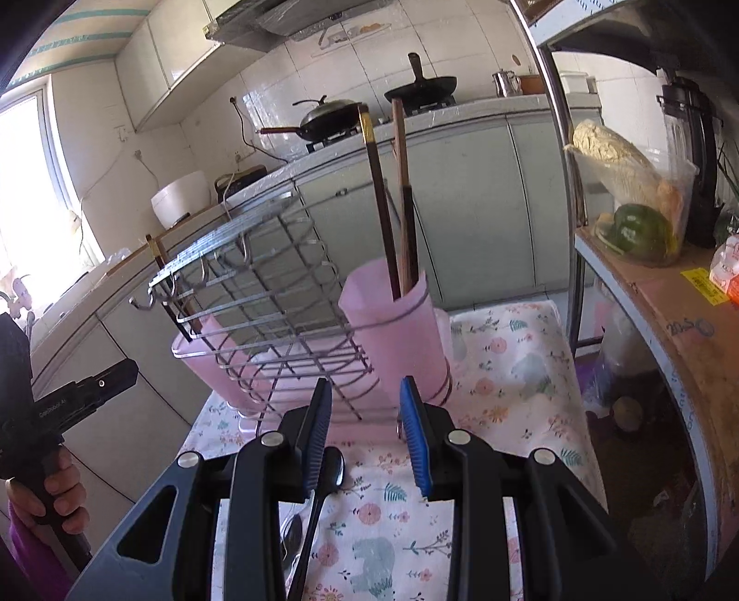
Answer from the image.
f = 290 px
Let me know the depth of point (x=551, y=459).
0.065 metres
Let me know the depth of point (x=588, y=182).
0.322 metres
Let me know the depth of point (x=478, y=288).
1.080 metres
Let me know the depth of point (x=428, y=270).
1.078 metres
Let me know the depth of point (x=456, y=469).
0.070 metres
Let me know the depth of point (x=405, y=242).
0.179 metres
